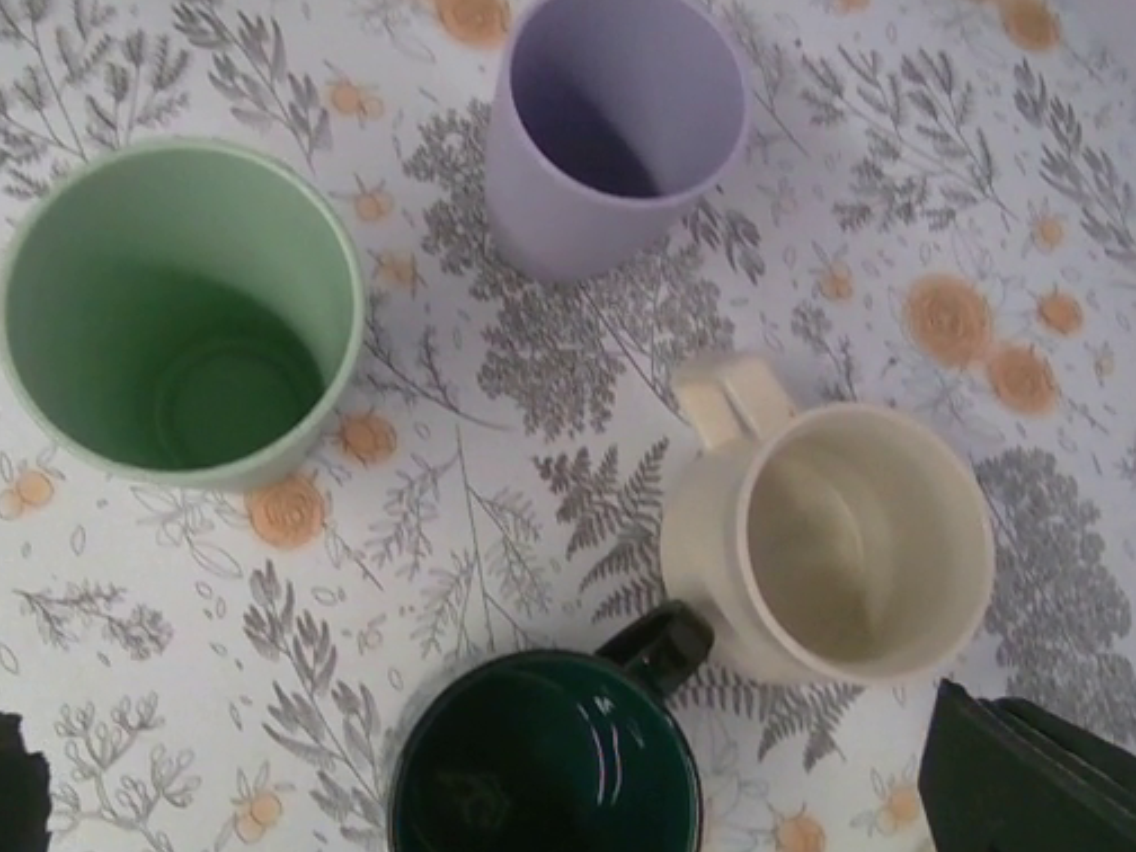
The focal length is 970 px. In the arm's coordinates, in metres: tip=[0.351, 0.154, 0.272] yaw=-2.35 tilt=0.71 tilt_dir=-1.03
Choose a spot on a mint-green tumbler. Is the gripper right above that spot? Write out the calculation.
Mint-green tumbler: at (181, 280)
Where the gripper would land: (363, 686)
Error right in the picture: about -0.065 m
Error up in the picture: about 0.127 m
Picture right, in the arm's axes = (cos(yaw), sin(yaw)) = (cos(-2.35), sin(-2.35)) = (-0.703, -0.711)
Picture up, in the arm's axes = (-sin(yaw), cos(yaw)) = (0.711, -0.703)
Move = error right * picture right + error up * picture up = -0.065 * (-0.703, -0.711) + 0.127 * (0.711, -0.703) = (0.136, -0.043) m
New position = tip + move = (0.351, 0.154) + (0.136, -0.043) = (0.487, 0.111) m
Length of the move = sqrt(0.136^2 + (-0.043)^2) = 0.143 m
Lined up (within 0.02 m)? 0.143 >= 0.02, so no
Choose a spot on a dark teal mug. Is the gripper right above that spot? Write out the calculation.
Dark teal mug: at (544, 794)
Where the gripper would land: (363, 686)
Error right in the picture: about 0.064 m
Error up in the picture: about -0.036 m
Picture right, in the arm's axes = (cos(yaw), sin(yaw)) = (cos(-2.35), sin(-2.35)) = (-0.703, -0.711)
Picture up, in the arm's axes = (-sin(yaw), cos(yaw)) = (0.711, -0.703)
Move = error right * picture right + error up * picture up = 0.064 * (-0.703, -0.711) + (-0.036) * (0.711, -0.703) = (-0.071, -0.020) m
New position = tip + move = (0.351, 0.154) + (-0.071, -0.020) = (0.280, 0.134) m
Length of the move = sqrt((-0.071)^2 + (-0.020)^2) = 0.074 m
Lined up (within 0.02 m)? 0.074 >= 0.02, so no
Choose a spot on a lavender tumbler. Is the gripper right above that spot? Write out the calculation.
Lavender tumbler: at (618, 122)
Where the gripper would land: (363, 686)
Error right in the picture: about 0.085 m
Error up in the picture: about 0.202 m
Picture right, in the arm's axes = (cos(yaw), sin(yaw)) = (cos(-2.35), sin(-2.35)) = (-0.703, -0.711)
Picture up, in the arm's axes = (-sin(yaw), cos(yaw)) = (0.711, -0.703)
Move = error right * picture right + error up * picture up = 0.085 * (-0.703, -0.711) + 0.202 * (0.711, -0.703) = (0.084, -0.202) m
New position = tip + move = (0.351, 0.154) + (0.084, -0.202) = (0.435, -0.048) m
Length of the move = sqrt(0.084^2 + (-0.202)^2) = 0.219 m
Lined up (within 0.02 m)? 0.219 >= 0.02, so no
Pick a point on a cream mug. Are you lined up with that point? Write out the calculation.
Cream mug: at (823, 517)
Where the gripper would land: (363, 686)
Error right in the picture: about 0.179 m
Error up in the picture: about 0.064 m
Picture right, in the arm's axes = (cos(yaw), sin(yaw)) = (cos(-2.35), sin(-2.35)) = (-0.703, -0.711)
Picture up, in the arm's axes = (-sin(yaw), cos(yaw)) = (0.711, -0.703)
Move = error right * picture right + error up * picture up = 0.179 * (-0.703, -0.711) + 0.064 * (0.711, -0.703) = (-0.080, -0.172) m
New position = tip + move = (0.351, 0.154) + (-0.080, -0.172) = (0.271, -0.018) m
Length of the move = sqrt((-0.080)^2 + (-0.172)^2) = 0.190 m
Lined up (within 0.02 m)? 0.190 >= 0.02, so no
